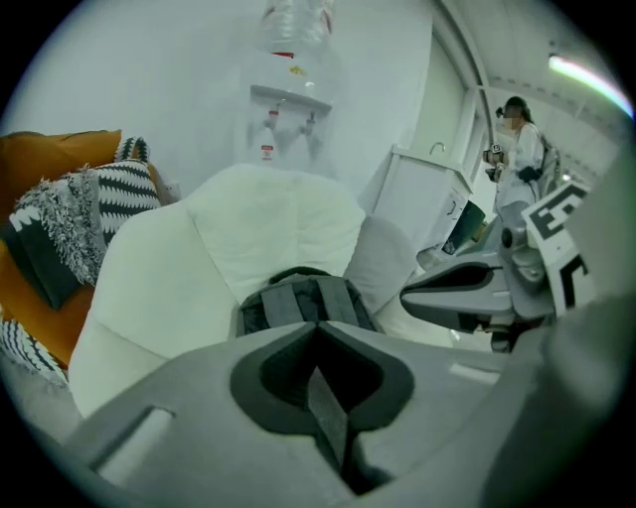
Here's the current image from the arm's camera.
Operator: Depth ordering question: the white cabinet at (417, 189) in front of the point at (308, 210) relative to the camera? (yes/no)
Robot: No.
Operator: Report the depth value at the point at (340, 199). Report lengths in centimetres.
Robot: 39.9 centimetres.
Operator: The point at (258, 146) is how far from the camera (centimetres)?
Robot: 35.5 centimetres.
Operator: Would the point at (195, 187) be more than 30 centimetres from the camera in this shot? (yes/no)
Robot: Yes.
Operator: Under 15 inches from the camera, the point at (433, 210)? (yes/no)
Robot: No.
